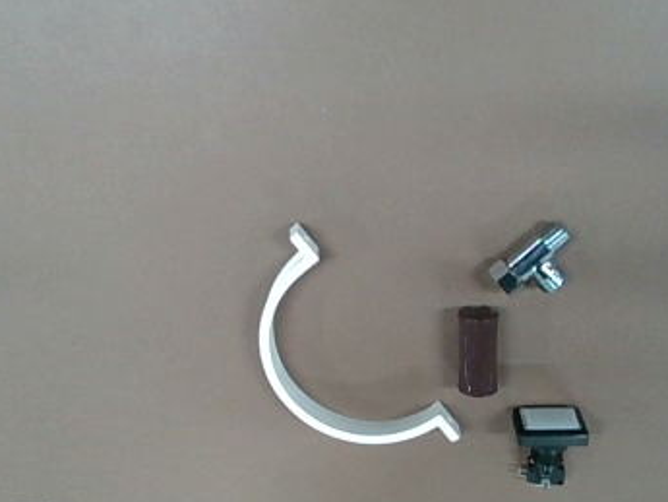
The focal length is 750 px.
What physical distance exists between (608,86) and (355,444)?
0.322m

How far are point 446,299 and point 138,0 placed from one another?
29.9 centimetres

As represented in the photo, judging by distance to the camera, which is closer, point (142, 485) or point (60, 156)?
point (60, 156)

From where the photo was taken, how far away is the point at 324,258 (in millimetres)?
548

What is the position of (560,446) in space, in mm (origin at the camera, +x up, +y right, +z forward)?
(-143, 165, 546)

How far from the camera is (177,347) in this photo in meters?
0.574

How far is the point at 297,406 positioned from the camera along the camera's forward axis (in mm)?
561

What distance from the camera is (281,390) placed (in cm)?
55.7

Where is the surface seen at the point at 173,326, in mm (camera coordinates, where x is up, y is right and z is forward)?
(-58, -122, 570)

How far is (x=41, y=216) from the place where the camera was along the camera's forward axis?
1.812 feet

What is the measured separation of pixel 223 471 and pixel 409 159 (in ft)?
0.952

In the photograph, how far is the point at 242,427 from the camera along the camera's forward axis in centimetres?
58.9

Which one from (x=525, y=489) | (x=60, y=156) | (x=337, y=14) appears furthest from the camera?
(x=525, y=489)

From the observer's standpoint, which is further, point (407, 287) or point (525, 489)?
point (525, 489)

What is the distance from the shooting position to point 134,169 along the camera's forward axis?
539 mm

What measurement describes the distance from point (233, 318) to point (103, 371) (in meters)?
0.115

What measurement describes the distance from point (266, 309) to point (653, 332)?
0.283 metres

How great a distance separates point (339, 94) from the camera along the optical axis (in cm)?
51.6

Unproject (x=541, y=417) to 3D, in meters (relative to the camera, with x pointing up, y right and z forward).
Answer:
(-0.123, 0.153, 0.554)

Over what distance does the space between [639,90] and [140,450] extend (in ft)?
1.509

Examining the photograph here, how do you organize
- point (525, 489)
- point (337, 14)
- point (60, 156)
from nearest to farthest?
point (337, 14) → point (60, 156) → point (525, 489)

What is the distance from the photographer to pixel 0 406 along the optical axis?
1.961 feet
